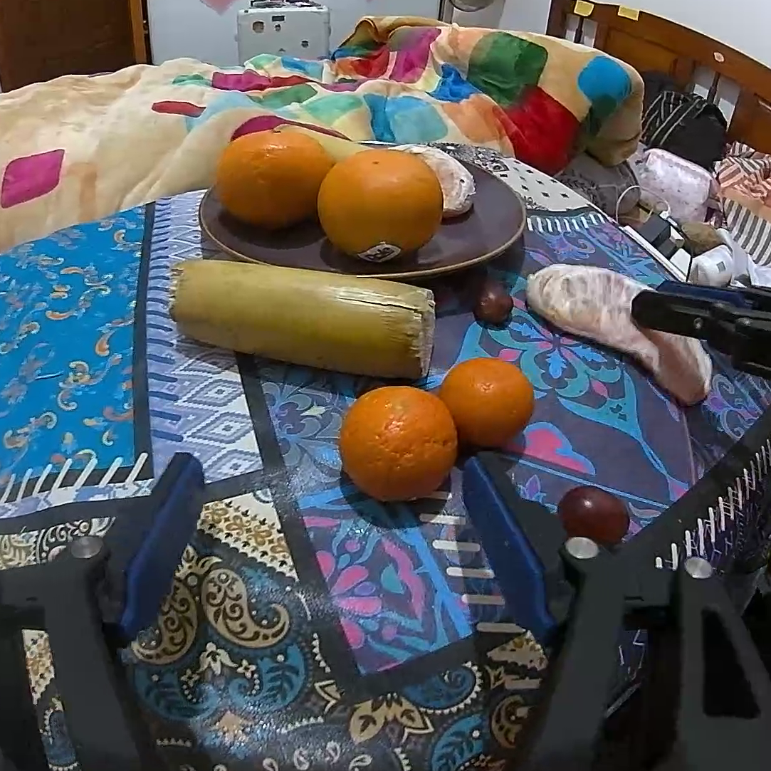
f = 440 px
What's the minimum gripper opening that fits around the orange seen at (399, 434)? 0.034 m
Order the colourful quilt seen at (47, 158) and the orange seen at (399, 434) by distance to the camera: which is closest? the orange
